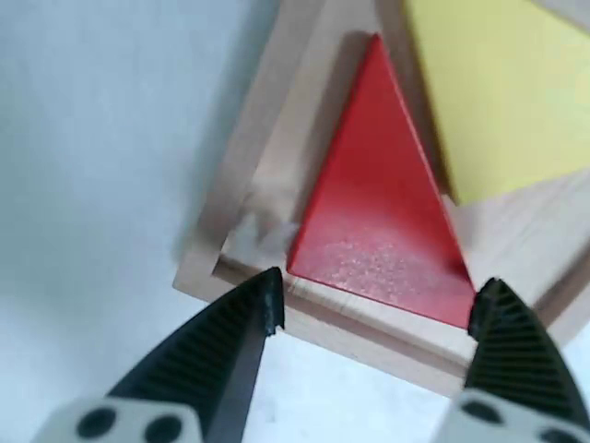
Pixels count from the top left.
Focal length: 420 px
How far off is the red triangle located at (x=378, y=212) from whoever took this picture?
4.9 inches
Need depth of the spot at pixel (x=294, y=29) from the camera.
4.4 inches
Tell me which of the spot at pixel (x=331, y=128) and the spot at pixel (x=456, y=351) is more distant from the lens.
the spot at pixel (x=456, y=351)
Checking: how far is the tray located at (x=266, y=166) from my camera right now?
5.1 inches
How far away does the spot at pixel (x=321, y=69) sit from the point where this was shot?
4.6 inches
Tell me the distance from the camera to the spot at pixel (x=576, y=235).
5.2 inches
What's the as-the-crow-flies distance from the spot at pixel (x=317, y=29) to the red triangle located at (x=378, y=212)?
2.1 inches
